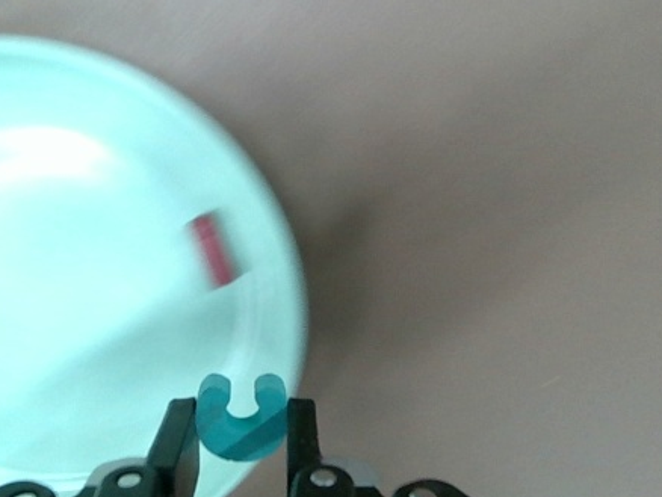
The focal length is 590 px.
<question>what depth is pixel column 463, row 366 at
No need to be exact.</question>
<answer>About 25 centimetres.</answer>
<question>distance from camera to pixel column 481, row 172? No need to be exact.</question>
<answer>About 23 centimetres.</answer>
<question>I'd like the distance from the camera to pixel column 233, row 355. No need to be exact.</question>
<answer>I'd estimate 23 centimetres.</answer>
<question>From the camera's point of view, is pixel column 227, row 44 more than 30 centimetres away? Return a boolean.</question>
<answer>False</answer>
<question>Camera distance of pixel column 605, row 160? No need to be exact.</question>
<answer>About 24 centimetres from the camera.</answer>
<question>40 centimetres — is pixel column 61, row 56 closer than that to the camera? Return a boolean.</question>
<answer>True</answer>
